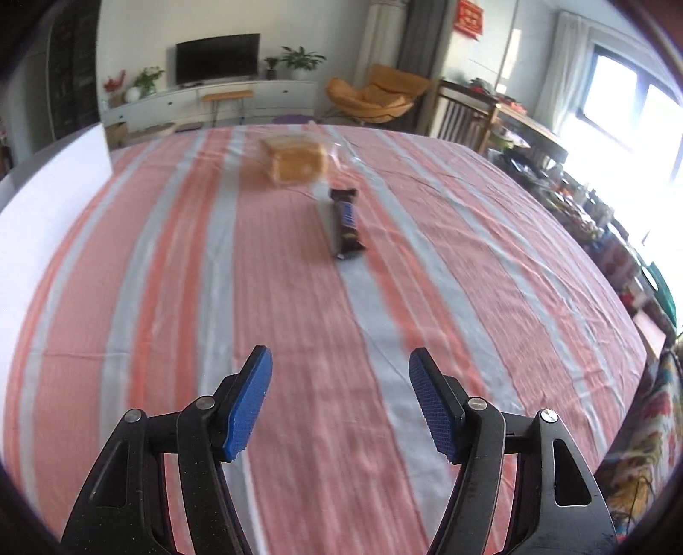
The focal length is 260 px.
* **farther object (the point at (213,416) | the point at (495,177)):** the point at (495,177)
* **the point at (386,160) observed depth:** 397 millimetres
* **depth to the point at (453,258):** 247 millimetres
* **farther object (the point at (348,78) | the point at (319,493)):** the point at (348,78)
